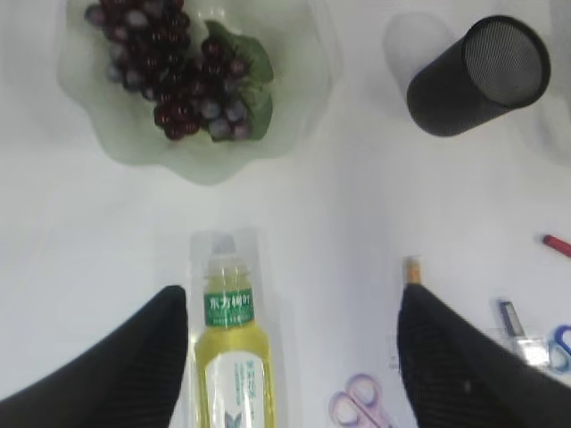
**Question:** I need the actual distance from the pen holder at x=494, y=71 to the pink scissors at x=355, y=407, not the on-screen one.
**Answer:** 350 mm

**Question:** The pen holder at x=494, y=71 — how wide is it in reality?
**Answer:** 73 mm

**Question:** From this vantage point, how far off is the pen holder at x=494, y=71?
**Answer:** 434 mm

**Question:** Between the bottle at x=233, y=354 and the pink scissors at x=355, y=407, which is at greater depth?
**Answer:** The pink scissors

